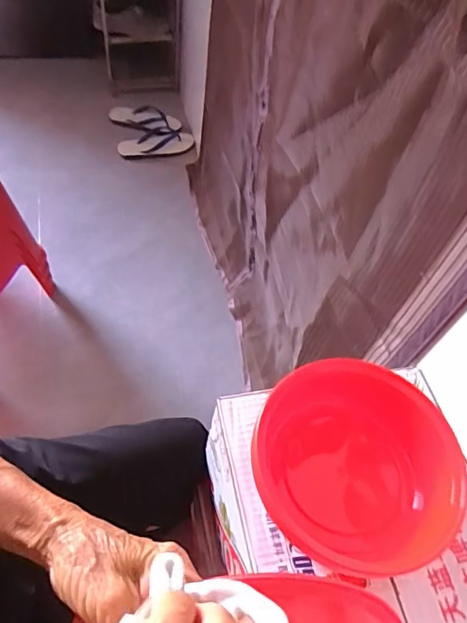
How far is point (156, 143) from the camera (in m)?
1.596
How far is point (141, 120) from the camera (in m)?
1.631
